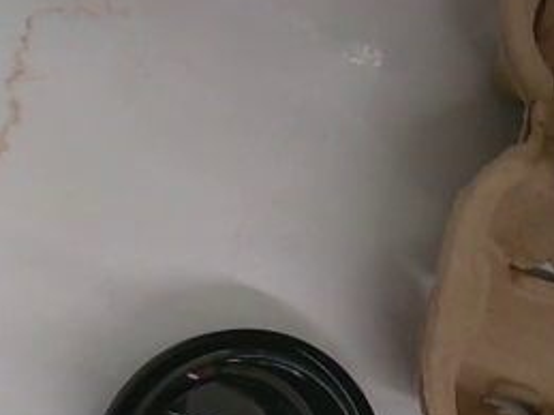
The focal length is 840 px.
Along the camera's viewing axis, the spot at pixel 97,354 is 252 mm out.
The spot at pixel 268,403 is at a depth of 245 mm.
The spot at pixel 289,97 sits 281 mm from the camera.
